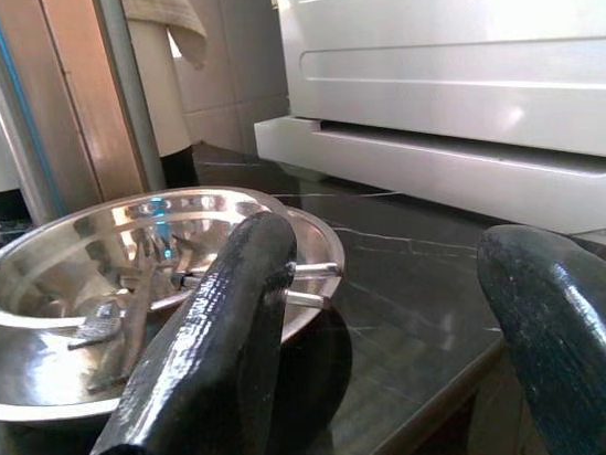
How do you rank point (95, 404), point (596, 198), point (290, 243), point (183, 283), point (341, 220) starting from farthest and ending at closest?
point (341, 220) → point (596, 198) → point (183, 283) → point (95, 404) → point (290, 243)

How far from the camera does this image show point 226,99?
71.1 cm

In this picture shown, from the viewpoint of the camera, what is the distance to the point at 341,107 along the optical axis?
0.49 meters

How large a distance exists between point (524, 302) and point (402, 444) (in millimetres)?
120

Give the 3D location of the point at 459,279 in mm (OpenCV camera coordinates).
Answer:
(96, 32, 264)

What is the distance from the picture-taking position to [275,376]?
7.9cm

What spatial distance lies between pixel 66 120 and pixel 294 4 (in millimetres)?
287

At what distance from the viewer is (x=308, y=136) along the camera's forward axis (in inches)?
21.69

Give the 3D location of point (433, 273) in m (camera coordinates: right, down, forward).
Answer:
(0.083, 0.029, 0.276)

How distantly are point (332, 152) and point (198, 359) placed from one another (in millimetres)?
476

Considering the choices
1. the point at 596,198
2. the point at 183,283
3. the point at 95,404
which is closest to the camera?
the point at 95,404

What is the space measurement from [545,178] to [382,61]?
0.19 metres

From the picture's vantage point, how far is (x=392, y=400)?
185mm

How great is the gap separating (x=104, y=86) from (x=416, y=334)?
0.30 meters

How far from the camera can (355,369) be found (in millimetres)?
204

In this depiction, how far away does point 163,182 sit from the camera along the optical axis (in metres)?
0.41

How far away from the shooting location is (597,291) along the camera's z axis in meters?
0.06

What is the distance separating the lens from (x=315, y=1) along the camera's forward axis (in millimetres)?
470

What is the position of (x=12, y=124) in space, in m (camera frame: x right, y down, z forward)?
(-0.219, -0.078, 0.340)

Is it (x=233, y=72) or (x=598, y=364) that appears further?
(x=233, y=72)

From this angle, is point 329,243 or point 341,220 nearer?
point 329,243

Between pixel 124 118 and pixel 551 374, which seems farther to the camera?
pixel 124 118

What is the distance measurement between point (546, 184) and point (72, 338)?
0.32 meters
